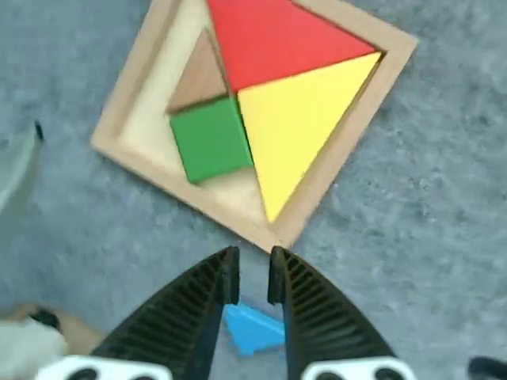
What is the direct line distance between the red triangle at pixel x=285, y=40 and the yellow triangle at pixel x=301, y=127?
40 mm.
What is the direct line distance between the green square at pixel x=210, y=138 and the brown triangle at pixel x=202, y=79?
29 mm.
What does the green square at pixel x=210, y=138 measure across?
34 mm.
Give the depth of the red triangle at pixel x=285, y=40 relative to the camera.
163 mm.
